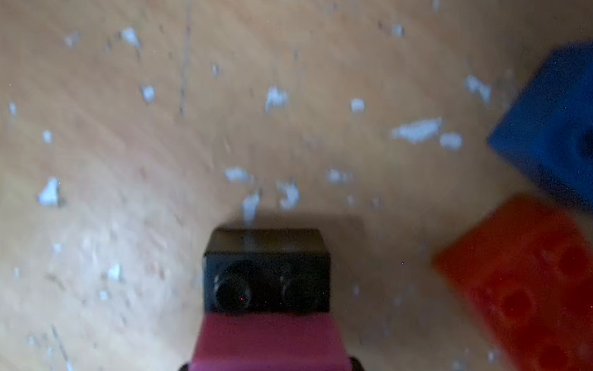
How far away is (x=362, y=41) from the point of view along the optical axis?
0.364 ft

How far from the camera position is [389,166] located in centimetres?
11.8

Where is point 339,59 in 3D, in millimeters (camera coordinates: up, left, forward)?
(33, -12, 111)

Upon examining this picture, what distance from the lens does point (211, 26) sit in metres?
0.106

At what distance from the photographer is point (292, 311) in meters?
0.095

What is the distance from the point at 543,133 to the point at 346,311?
0.223ft

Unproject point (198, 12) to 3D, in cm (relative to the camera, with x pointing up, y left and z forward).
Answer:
(4.4, 2.7, 10.5)

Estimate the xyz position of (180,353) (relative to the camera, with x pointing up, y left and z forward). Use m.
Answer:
(-0.047, 0.035, 0.121)

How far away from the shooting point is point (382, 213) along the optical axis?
0.394 feet

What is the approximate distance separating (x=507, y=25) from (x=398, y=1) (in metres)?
0.031

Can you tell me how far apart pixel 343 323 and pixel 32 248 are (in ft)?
0.309

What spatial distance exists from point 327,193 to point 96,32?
0.254 feet

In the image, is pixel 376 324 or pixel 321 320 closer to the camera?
pixel 321 320

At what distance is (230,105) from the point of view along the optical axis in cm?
11.0

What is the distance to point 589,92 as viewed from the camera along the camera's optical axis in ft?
0.330

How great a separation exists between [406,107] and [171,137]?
0.219 feet

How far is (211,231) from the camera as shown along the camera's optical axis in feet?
0.375

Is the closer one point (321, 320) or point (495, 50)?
point (321, 320)

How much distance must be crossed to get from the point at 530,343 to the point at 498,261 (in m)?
0.020

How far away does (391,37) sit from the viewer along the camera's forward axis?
112 mm
